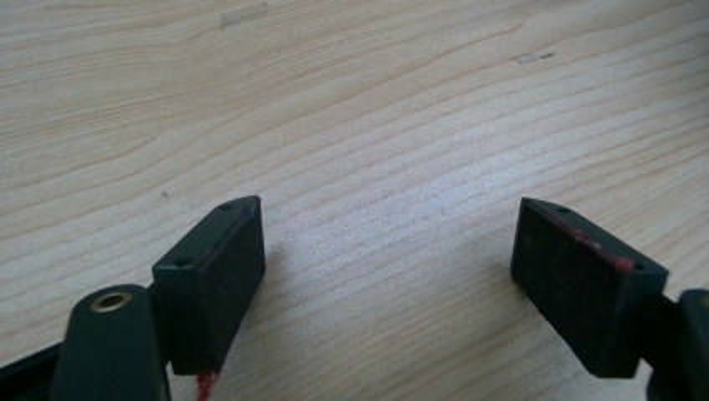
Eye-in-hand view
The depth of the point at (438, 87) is 14.0 cm.
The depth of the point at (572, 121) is 13.2 cm.
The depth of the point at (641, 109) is 13.5 cm.
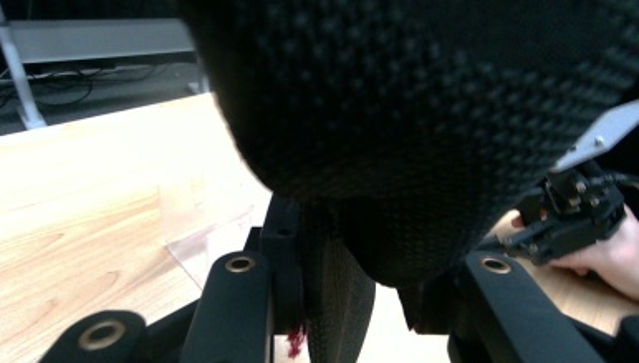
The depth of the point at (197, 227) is 31.9 cm.
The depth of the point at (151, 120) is 44.6 cm.
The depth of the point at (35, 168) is 34.2 cm.
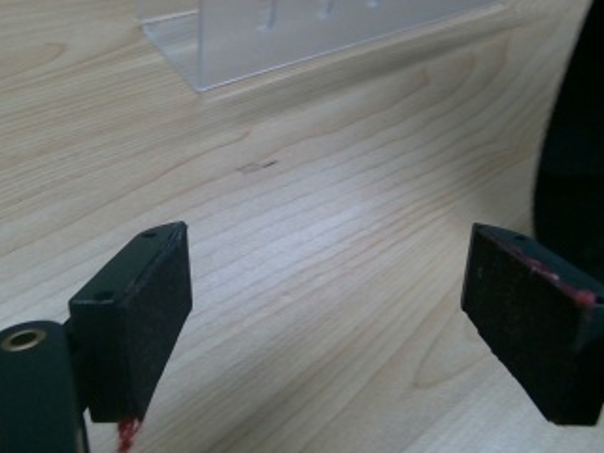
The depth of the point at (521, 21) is 33.4 cm.
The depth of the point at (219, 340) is 13.7 cm.
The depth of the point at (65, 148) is 16.6 cm.
